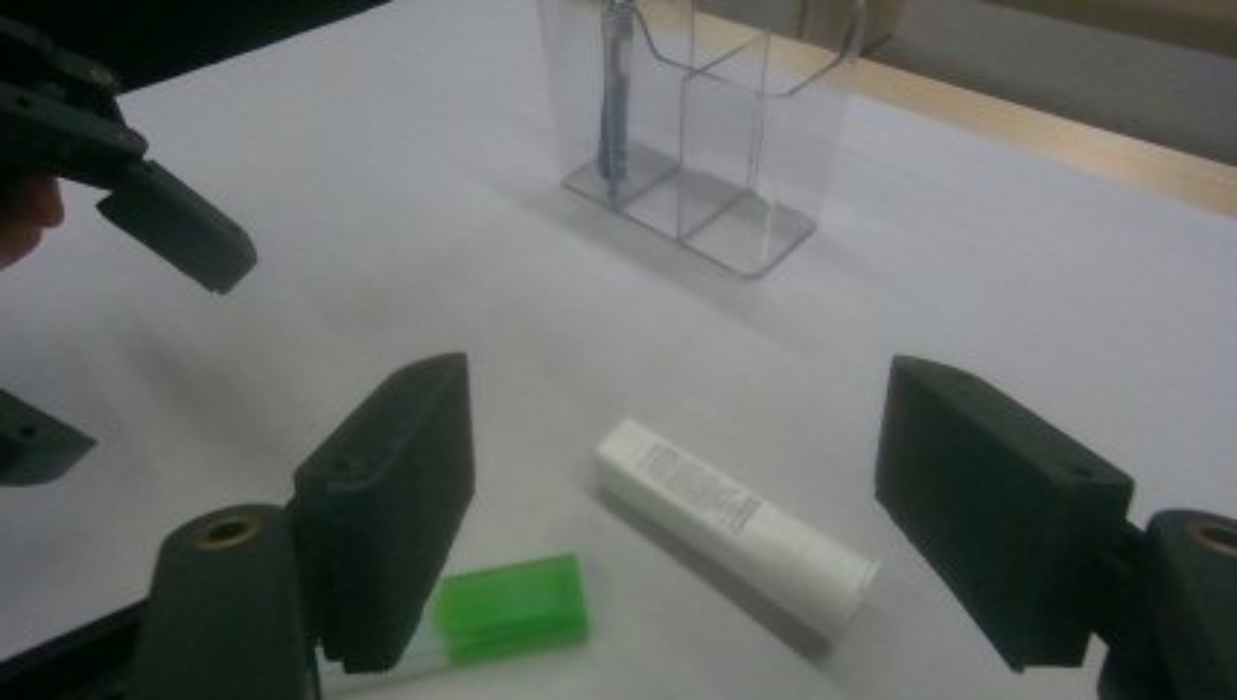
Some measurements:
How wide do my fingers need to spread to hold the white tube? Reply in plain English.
Best guess: 0.021 metres.

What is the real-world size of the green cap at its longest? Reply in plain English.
Estimated 0.041 metres.

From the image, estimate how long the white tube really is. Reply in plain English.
Looks like 0.085 metres.

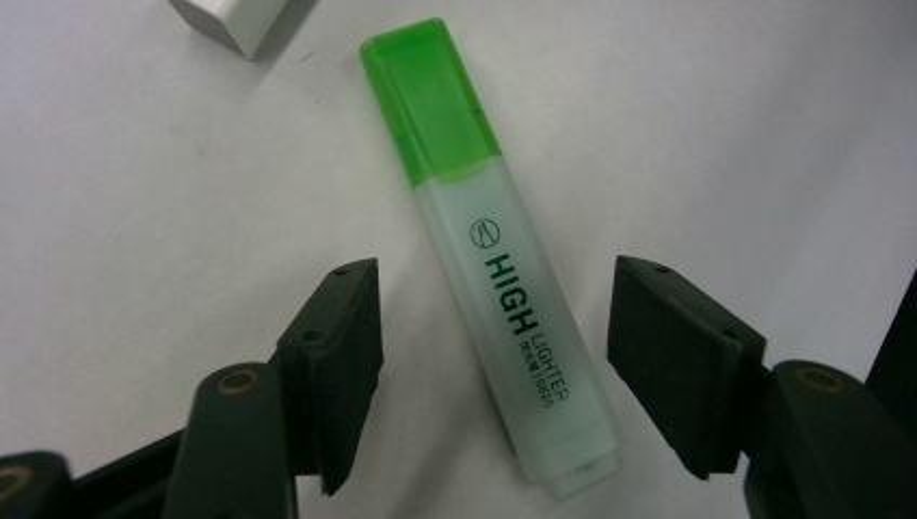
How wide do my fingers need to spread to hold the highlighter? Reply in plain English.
Best guess: 0.023 metres.

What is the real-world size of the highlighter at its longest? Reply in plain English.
Estimated 0.118 metres.

